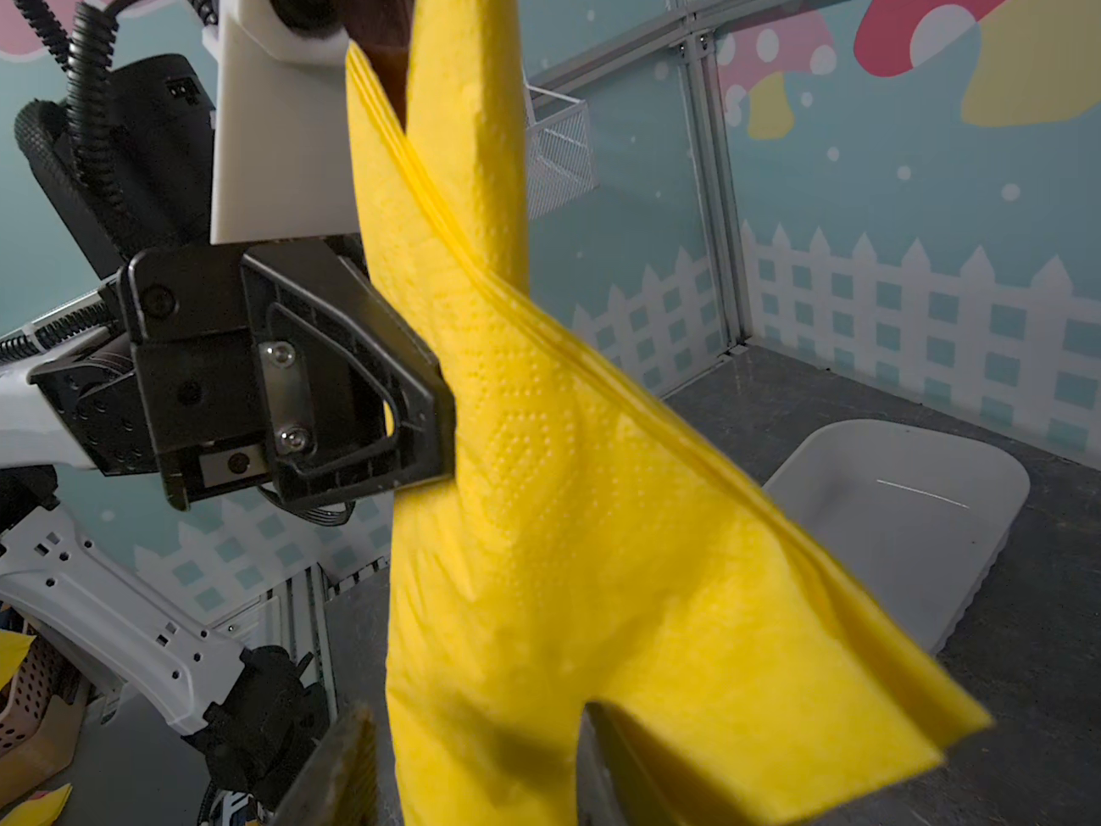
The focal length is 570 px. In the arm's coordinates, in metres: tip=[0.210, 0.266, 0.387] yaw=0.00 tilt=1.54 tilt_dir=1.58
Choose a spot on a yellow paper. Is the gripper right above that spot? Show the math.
Yellow paper: at (599, 567)
Spot straight below the gripper: (488, 781)
Error right in the image ≈ 0.029 m
Error up in the image ≈ 0.005 m
Image right, in the arm's axes = (cos(yaw), sin(yaw)) = (cos(0.00), sin(0.00)) = (1.000, 0.000)
Image up, in the arm's axes = (-sin(yaw), cos(yaw)) = (0.000, 1.000)
Move = error right · image right + error up · image up = 0.029 · (1.000, 0.000) + 0.005 · (0.000, 1.000) = (0.029, 0.005) m
New position = tip + move = (0.210, 0.266) + (0.029, 0.005) = (0.239, 0.271) m
Distance to move = √(0.029² + 0.005²) = 0.029 m
Lined up (within 0.02 m)? 0.029 ≥ 0.02, so no
